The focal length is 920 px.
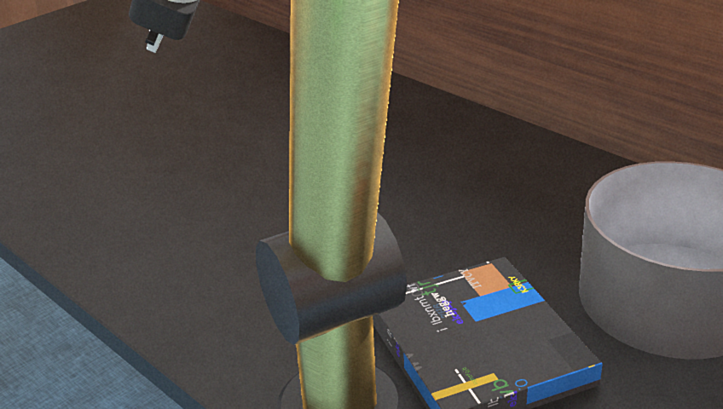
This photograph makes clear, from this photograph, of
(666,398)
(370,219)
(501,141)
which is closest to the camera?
(370,219)

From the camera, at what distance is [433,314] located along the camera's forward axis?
0.802 meters

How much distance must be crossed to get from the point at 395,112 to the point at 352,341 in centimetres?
57.8

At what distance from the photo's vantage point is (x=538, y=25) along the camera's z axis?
119.5cm

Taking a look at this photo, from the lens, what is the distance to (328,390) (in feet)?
2.184

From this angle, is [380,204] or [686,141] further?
[686,141]

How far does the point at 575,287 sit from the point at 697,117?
0.345m

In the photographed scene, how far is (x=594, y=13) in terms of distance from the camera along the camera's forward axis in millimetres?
1127

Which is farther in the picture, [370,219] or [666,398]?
[666,398]

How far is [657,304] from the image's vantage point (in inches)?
29.81

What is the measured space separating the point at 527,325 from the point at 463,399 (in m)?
0.104

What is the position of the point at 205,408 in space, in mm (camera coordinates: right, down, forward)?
(-129, 168, 759)

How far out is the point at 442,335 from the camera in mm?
780

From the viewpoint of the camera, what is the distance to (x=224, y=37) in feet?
4.615

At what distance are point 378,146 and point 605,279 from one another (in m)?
0.331

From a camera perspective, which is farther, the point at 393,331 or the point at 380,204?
the point at 380,204

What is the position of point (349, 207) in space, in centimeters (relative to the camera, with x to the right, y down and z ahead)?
(-0.7, 0.2, 55.9)

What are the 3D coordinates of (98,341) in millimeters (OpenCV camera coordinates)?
(-524, 272, 1838)

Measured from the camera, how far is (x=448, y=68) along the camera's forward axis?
1344 mm

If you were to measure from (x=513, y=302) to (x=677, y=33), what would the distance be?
0.439 metres

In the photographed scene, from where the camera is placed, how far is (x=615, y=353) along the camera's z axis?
2.591 ft

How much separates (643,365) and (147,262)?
1.585ft

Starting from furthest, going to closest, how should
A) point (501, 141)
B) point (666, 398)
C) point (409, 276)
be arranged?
1. point (501, 141)
2. point (409, 276)
3. point (666, 398)
